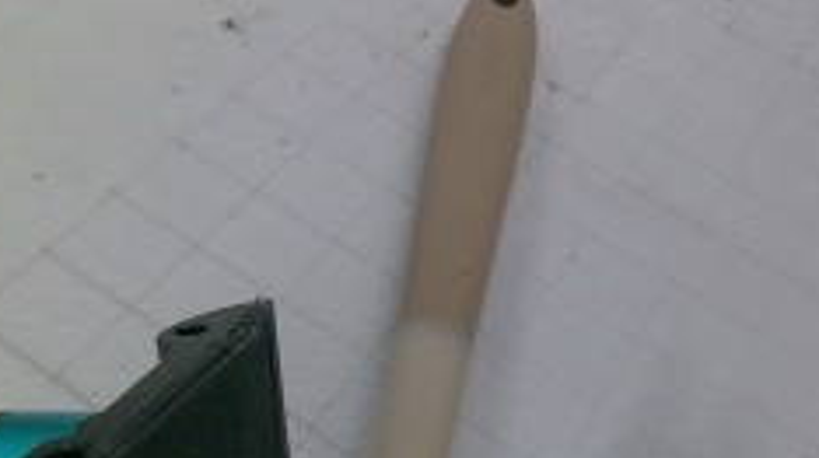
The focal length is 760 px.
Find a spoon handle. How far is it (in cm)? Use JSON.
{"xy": [456, 260], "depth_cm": 17.3}
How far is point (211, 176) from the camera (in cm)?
18.1
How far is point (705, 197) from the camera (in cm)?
20.3
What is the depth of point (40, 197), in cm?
17.0
